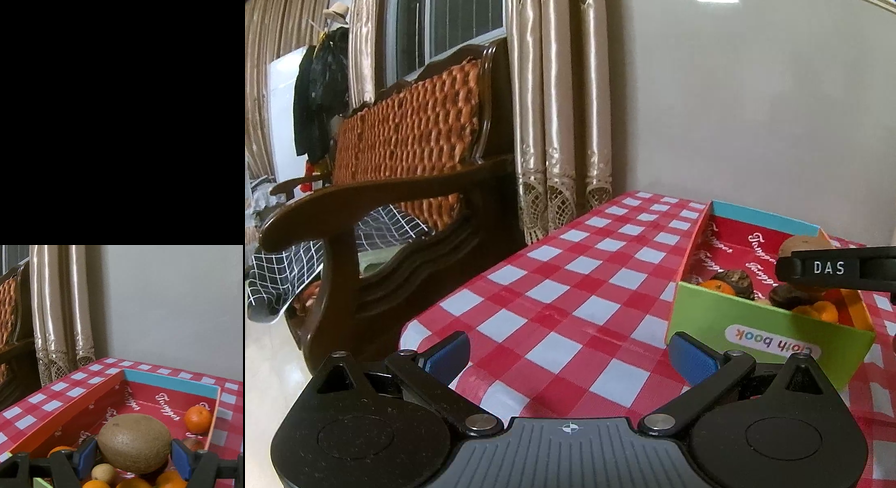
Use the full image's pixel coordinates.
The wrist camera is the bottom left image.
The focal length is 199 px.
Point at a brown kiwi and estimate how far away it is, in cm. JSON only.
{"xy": [135, 442], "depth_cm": 11.9}
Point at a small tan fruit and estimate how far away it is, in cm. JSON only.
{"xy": [103, 473], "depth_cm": 18.3}
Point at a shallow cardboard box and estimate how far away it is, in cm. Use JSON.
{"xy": [75, 417], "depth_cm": 25.1}
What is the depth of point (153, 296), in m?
0.496
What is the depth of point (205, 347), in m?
0.484
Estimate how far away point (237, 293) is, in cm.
37.9
